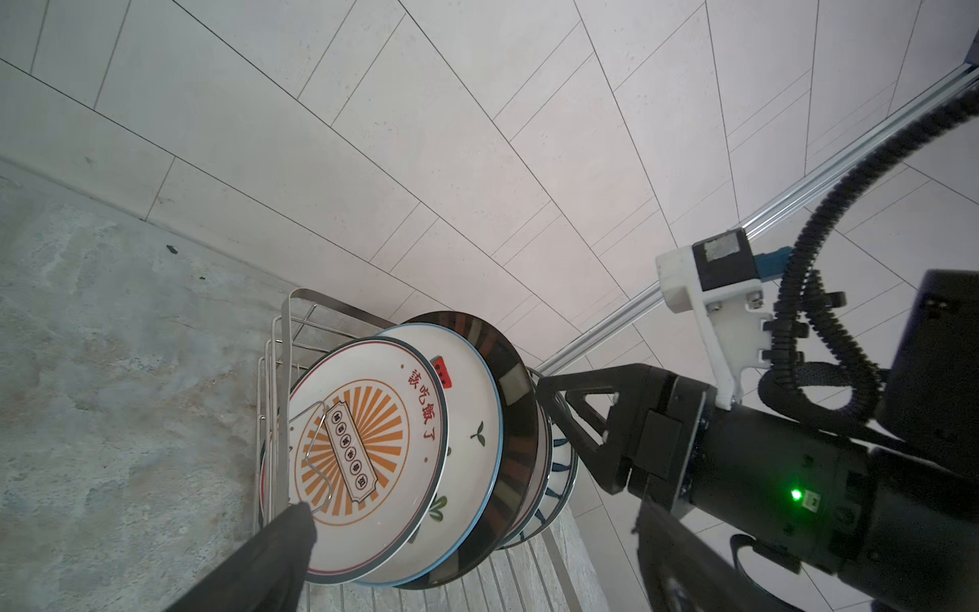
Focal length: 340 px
Distance, please: fingertips to the dish rack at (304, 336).
Answer:
16.2 inches
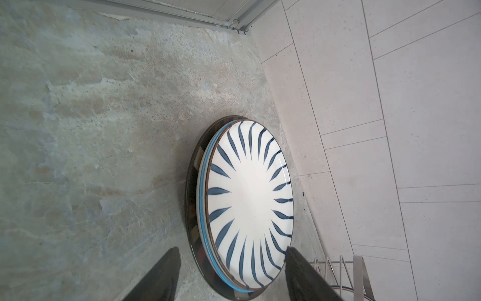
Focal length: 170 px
Distance, please: fingertips to the dish rack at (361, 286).
Answer:
13.1 inches
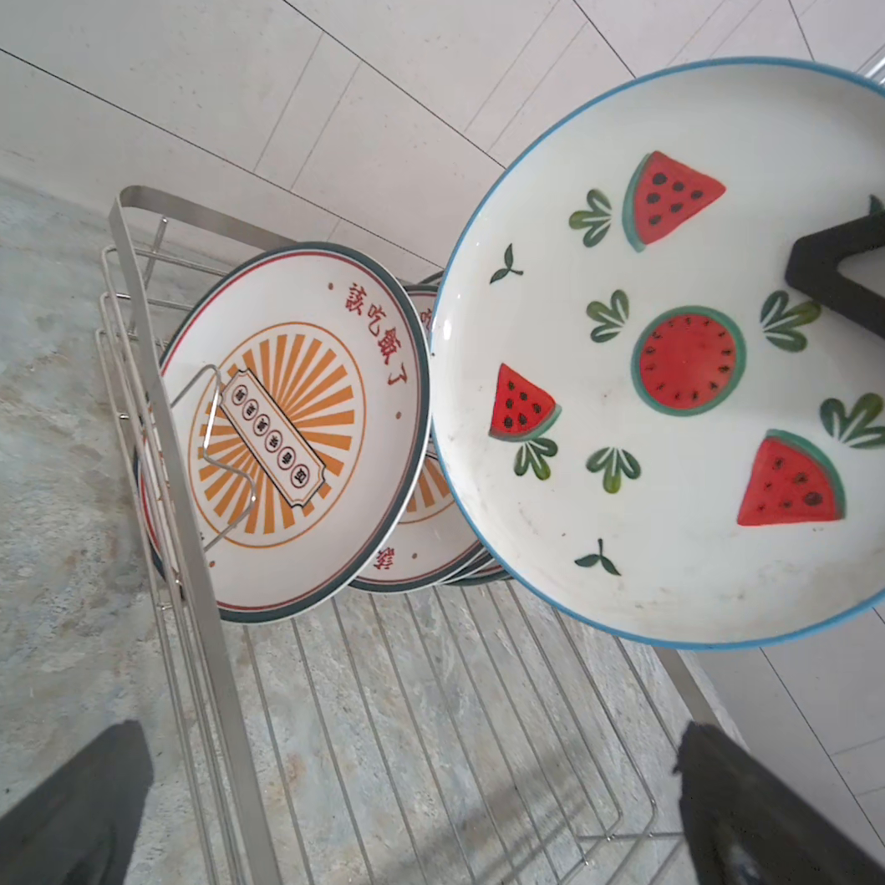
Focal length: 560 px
Distance, please: fingertips to the dish rack at (429, 742).
Answer:
11.3 inches
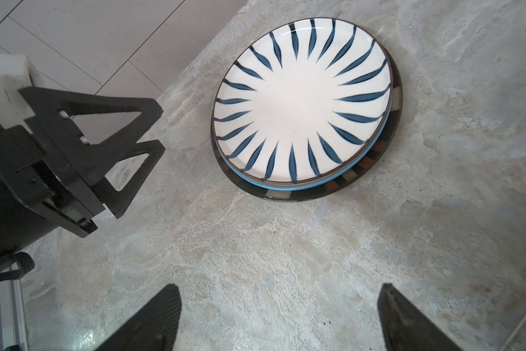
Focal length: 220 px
Distance, please: fingertips to the striped plate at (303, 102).
Answer:
8.1 inches
